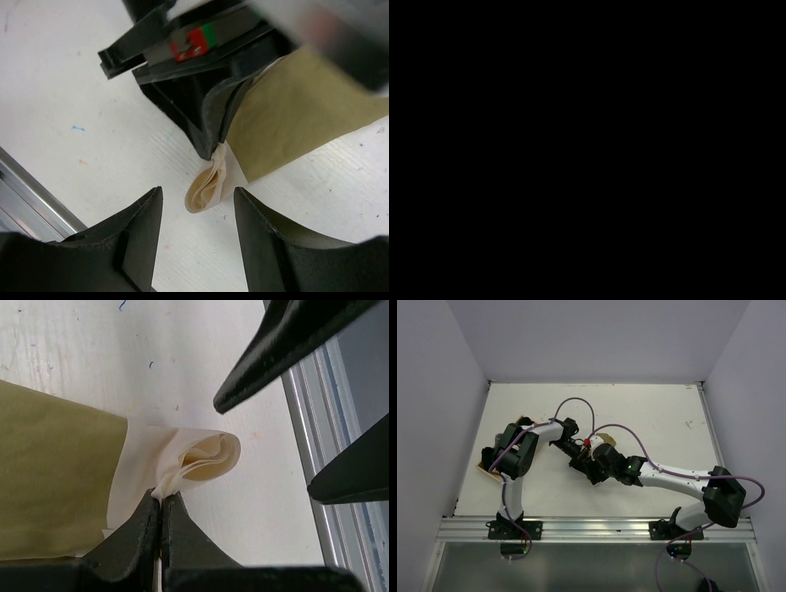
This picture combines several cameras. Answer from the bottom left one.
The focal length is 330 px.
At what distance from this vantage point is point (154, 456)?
0.565ft

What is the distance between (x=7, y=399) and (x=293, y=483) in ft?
0.685

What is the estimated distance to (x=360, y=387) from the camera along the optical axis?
13.92 inches

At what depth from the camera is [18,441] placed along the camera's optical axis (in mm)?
138

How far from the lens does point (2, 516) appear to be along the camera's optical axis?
130mm

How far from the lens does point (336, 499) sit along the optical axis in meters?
0.117

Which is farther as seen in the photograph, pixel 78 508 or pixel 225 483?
pixel 225 483

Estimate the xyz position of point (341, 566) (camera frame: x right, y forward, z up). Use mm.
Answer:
(122, 277, -100)

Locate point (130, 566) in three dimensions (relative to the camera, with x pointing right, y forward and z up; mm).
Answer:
(-14, 71, -26)

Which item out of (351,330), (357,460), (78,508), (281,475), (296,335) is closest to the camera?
(296,335)

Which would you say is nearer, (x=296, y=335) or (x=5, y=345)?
(x=296, y=335)

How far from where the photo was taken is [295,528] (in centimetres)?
25.6

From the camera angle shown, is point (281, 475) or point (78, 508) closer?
point (78, 508)

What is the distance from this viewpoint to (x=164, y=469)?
0.143 meters

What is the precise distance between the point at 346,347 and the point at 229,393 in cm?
29.4

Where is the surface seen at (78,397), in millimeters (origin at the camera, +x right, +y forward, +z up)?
(-61, 172, 26)

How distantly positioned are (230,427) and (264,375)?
138mm

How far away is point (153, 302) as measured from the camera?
8.40 inches

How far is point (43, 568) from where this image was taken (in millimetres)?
33

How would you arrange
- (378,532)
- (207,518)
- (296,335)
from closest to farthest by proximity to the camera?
(296,335) → (207,518) → (378,532)

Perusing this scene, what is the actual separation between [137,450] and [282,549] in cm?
13.9

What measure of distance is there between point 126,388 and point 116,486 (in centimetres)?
6.0

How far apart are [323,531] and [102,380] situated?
21.2 centimetres
